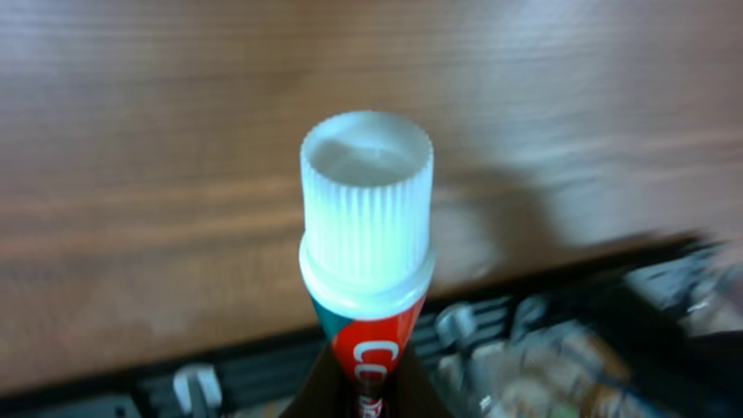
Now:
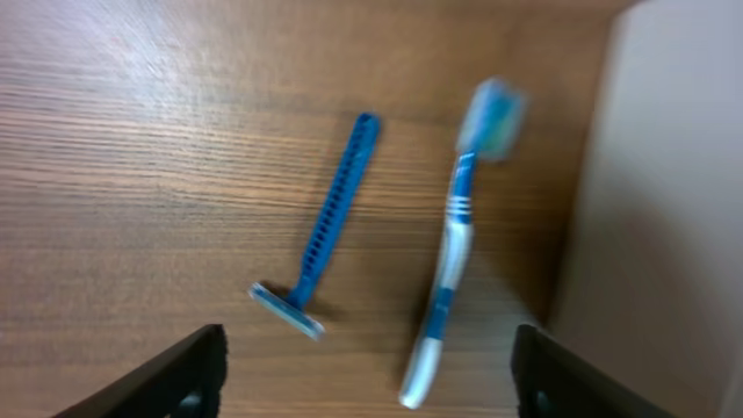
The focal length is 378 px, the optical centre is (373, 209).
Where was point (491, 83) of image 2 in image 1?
out of view
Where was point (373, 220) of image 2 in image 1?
out of view
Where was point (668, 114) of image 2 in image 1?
out of view
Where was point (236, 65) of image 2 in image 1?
out of view
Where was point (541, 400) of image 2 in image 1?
on the gripper
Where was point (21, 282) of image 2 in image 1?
out of view
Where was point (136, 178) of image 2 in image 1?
out of view
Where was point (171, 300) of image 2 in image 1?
out of view
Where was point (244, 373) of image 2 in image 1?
out of view
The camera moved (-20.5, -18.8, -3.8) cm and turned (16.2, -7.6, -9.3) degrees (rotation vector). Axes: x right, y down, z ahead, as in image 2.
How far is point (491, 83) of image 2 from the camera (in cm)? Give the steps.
Same point in image 1: out of view, so can't triangulate
Depth by eye ~ 19.0 cm
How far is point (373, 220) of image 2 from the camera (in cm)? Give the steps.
Same point in image 1: out of view, so can't triangulate
Depth by eye ~ 20.1 cm
